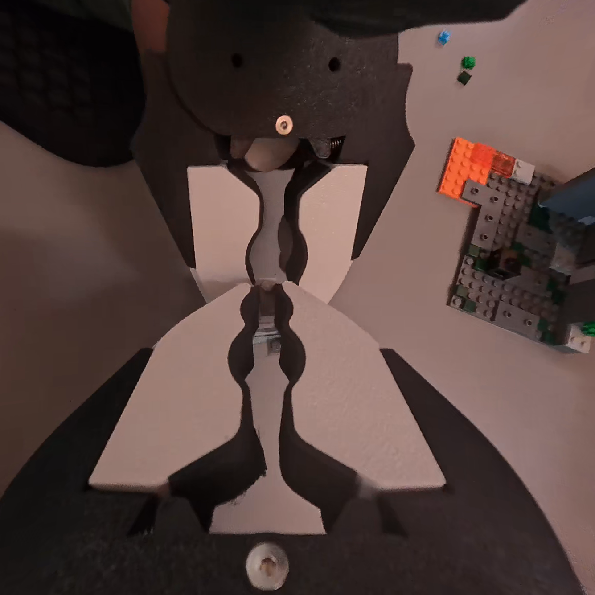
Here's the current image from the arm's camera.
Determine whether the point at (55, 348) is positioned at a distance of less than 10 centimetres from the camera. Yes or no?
no
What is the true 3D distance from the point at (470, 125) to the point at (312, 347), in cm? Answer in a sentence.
The distance separating the point at (470, 125) and the point at (312, 347) is roughly 29 centimetres.
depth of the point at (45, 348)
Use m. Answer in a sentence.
The range from the camera to the point at (45, 348) is 0.21 metres.
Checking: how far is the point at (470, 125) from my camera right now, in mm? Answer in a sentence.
From the viewpoint of this photo, the point at (470, 125) is 303 millimetres away.
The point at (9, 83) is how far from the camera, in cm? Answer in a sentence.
The point at (9, 83) sits 22 centimetres from the camera.
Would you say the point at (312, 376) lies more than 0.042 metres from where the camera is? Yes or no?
yes
